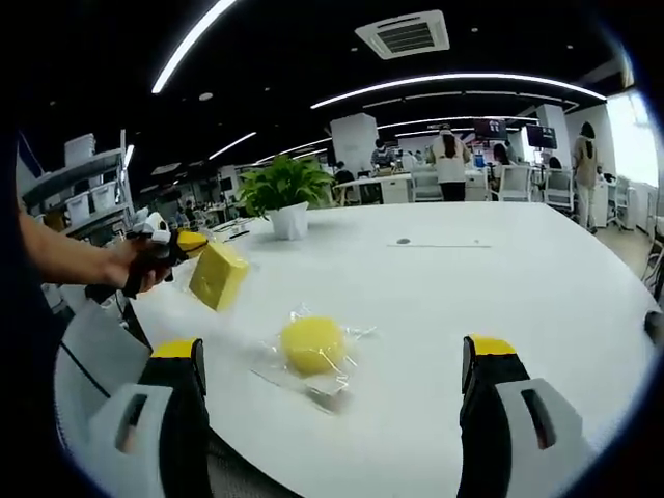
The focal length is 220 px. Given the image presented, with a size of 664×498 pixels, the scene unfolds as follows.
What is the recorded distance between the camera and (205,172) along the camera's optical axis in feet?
17.003

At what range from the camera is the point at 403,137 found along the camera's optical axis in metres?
5.545

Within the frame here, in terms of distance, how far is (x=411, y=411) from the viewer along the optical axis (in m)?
0.161

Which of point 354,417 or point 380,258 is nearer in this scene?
point 354,417

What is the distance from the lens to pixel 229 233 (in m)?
1.222

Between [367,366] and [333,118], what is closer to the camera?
[367,366]

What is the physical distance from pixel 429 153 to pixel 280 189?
7.746ft

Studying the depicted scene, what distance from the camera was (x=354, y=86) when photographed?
11.139ft

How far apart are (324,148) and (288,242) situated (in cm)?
548.7

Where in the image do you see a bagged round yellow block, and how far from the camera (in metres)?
(312, 343), 0.237 metres

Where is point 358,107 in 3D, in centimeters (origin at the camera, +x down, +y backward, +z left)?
(-346.7, -469.0, -60.8)

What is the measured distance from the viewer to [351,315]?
339 mm

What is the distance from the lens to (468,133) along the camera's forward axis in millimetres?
4724

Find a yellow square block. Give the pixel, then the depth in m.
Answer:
(219, 275), 0.262 m

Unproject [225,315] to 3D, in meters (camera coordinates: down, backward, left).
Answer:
(0.144, -0.391, 0.221)

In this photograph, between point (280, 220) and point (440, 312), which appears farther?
point (280, 220)

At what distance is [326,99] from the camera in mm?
3726

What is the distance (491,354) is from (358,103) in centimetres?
560.8

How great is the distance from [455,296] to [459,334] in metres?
0.093
